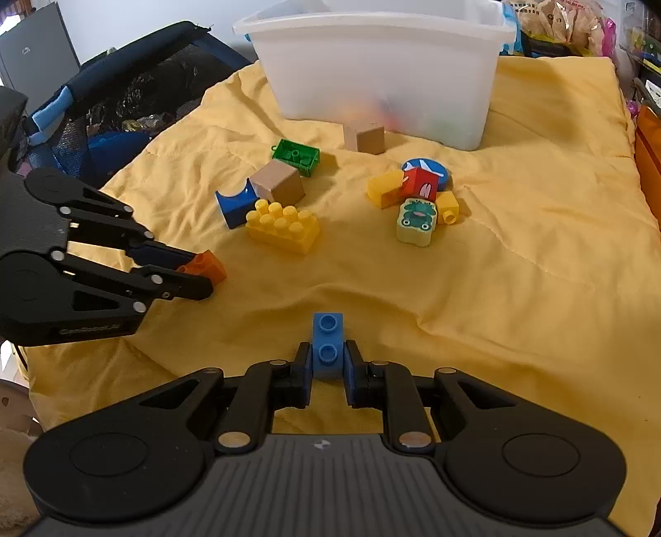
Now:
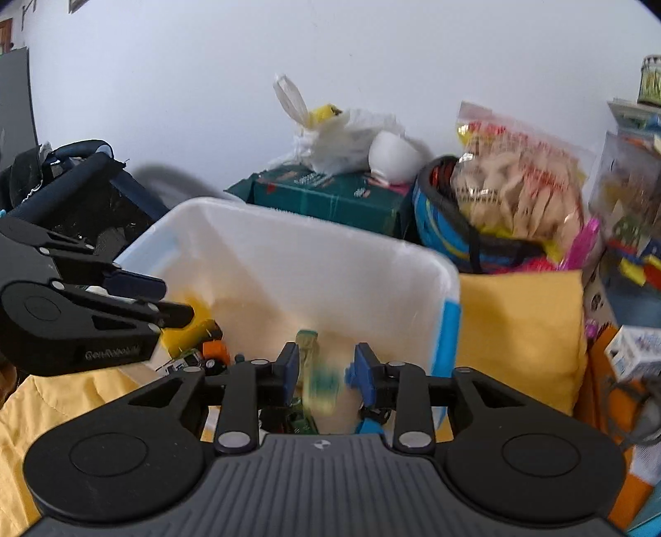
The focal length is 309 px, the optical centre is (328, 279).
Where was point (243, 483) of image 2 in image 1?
on the gripper
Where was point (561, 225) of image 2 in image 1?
[590, 35]
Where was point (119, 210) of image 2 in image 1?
[195, 85]
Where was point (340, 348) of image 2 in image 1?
hidden
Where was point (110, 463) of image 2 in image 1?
on the gripper
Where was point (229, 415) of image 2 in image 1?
on the gripper
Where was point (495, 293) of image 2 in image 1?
[547, 62]
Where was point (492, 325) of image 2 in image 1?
[550, 81]
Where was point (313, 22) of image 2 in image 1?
out of view
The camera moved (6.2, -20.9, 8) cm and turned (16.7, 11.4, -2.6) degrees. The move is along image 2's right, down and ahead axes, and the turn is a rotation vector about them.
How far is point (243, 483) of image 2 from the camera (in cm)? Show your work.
Match in image 1: it moves with the camera, so can't triangulate
Estimated depth ≈ 4.4 cm
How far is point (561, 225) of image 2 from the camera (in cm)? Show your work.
Match in image 1: (590, 35)
Lens distortion: too large to triangulate
Estimated depth ≈ 31.5 cm
